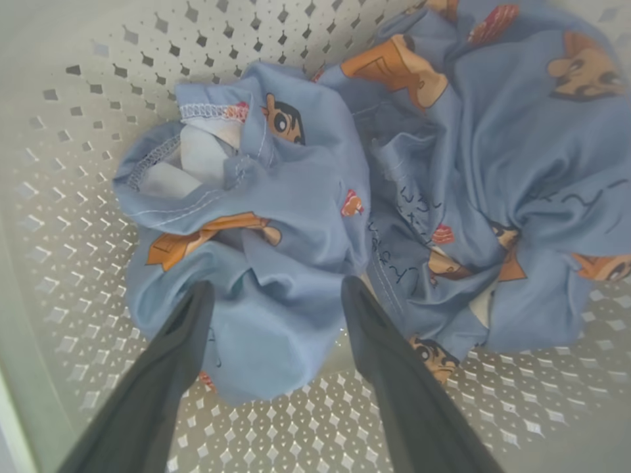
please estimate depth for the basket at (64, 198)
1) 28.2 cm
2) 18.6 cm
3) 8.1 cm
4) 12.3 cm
4
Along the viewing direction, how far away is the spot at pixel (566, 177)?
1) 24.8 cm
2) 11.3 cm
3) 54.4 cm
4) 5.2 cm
2
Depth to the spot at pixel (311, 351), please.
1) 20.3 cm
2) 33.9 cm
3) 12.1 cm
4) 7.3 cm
3
